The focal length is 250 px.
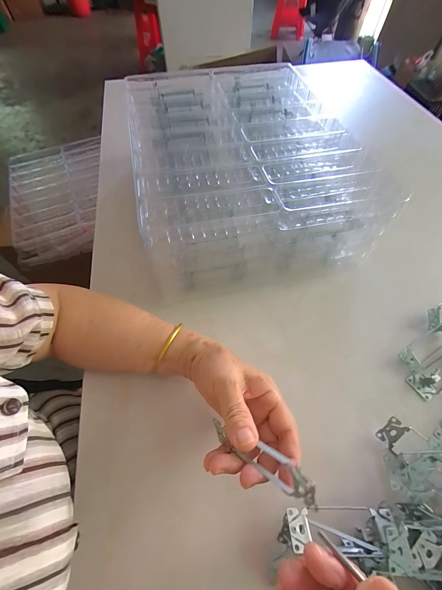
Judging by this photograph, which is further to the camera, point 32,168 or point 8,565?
point 32,168

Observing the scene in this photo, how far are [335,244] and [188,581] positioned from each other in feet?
1.423

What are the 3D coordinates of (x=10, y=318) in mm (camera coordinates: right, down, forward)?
(-205, 23, 245)

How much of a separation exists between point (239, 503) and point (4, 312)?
318 mm

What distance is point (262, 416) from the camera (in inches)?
9.88

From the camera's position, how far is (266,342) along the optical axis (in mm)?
369

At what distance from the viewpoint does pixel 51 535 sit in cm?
18.9

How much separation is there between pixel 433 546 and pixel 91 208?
90.6 centimetres

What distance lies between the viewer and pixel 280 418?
0.243 metres

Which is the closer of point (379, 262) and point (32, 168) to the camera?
point (379, 262)

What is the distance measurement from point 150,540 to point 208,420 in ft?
0.426

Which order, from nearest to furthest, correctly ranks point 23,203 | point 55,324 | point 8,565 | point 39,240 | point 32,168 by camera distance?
point 8,565 → point 55,324 → point 39,240 → point 23,203 → point 32,168

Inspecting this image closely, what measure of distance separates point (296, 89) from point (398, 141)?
329 mm

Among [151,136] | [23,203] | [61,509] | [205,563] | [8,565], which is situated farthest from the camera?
[23,203]

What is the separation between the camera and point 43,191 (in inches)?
30.17

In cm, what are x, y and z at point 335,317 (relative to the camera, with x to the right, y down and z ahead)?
(17.3, 3.5, 37.9)

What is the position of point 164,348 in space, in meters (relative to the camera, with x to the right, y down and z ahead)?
(-0.068, 0.065, 0.302)

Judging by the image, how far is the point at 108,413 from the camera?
0.329 metres

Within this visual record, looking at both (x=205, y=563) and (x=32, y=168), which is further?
(x=32, y=168)

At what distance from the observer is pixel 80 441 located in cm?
31.2

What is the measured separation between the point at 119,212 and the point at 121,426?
39.2 cm

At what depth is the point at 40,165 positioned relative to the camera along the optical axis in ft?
2.757

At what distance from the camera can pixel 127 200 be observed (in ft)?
1.695
